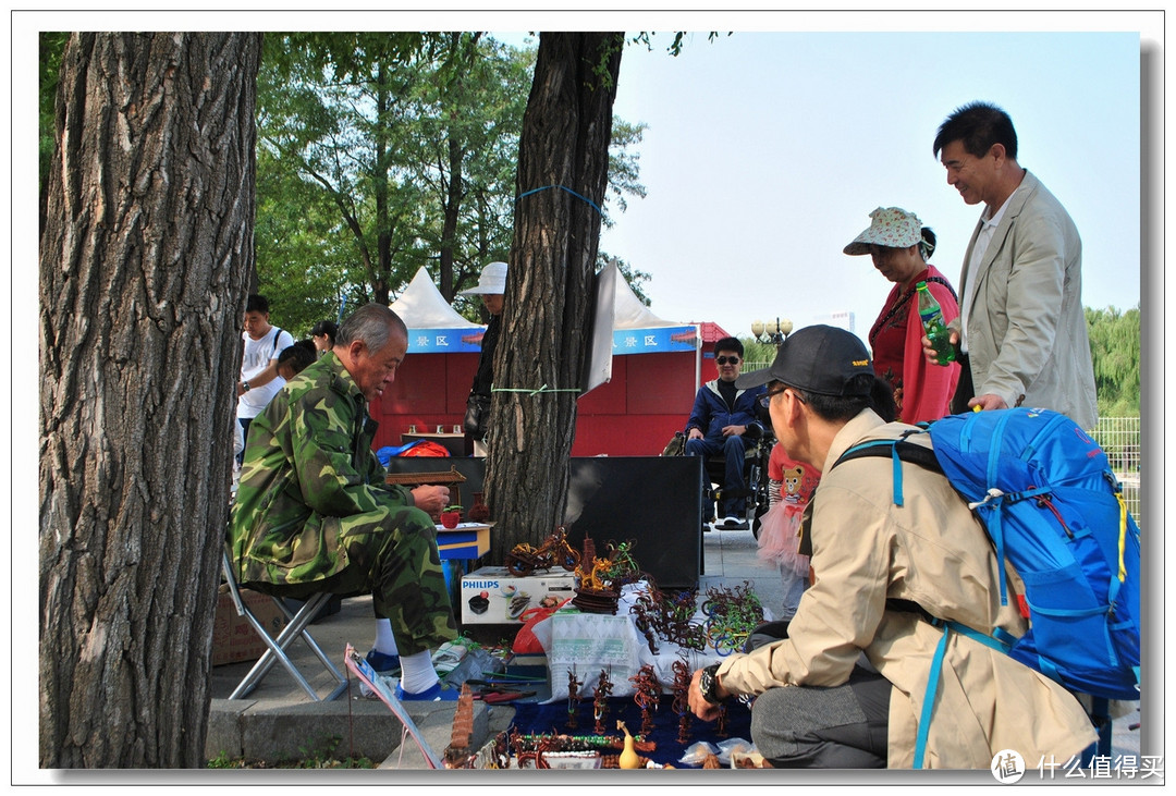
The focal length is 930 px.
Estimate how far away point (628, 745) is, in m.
2.928
